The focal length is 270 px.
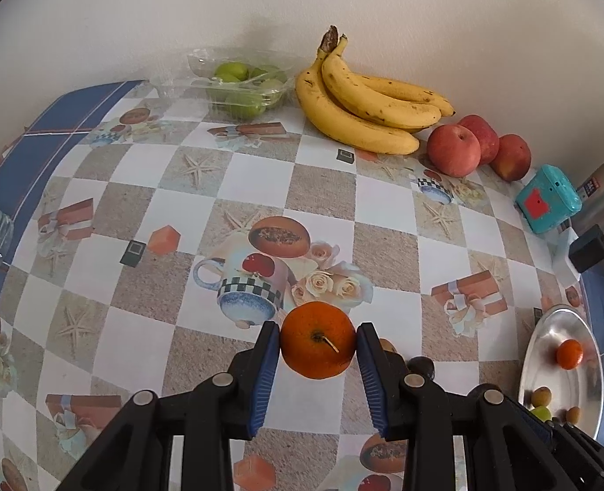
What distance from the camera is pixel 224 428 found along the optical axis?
0.061 m

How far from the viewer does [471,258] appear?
25.7 centimetres

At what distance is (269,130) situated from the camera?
314mm

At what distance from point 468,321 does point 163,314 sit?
0.904ft

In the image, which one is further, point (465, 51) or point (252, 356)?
point (465, 51)

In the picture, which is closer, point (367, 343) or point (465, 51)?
point (367, 343)

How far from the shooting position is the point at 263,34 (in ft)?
1.054

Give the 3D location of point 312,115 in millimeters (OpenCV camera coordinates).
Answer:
(11, -157, 300)

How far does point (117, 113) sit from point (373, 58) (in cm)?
40.2

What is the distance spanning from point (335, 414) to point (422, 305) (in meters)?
0.122

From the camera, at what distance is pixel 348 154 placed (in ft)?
1.006

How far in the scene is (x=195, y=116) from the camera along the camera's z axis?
1.042 feet

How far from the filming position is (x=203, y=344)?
0.186 m

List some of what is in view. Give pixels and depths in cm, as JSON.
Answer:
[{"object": "patterned tablecloth", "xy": [398, 221], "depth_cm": 26.5}]

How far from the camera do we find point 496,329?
0.717 ft

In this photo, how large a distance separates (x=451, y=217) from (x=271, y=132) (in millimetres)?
239

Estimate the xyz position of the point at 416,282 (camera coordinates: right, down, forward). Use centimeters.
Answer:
(10.6, 3.4, 23.4)
